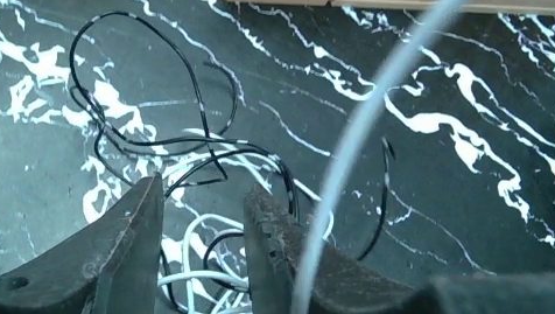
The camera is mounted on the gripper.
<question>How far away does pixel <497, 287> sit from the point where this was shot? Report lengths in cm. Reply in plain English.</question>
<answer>The estimated depth of pixel <497, 287> from the camera is 3.7 cm.</answer>
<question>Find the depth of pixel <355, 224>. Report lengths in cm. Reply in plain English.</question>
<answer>Seen from the camera, pixel <355, 224> lies at a depth of 25.2 cm.</answer>
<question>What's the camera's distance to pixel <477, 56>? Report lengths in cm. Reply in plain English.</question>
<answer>In camera coordinates, pixel <477, 56> has a depth of 32.7 cm.</answer>
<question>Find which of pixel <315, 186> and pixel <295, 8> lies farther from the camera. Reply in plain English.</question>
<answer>Between pixel <295, 8> and pixel <315, 186>, the one that lies farther from the camera is pixel <295, 8>.</answer>
